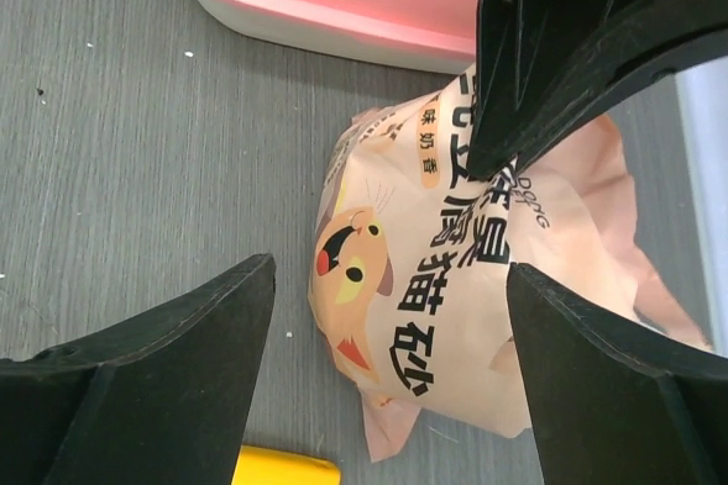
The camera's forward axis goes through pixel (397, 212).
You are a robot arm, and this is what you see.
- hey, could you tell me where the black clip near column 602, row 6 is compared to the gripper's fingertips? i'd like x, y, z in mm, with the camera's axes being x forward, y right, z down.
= 2, 67, -83
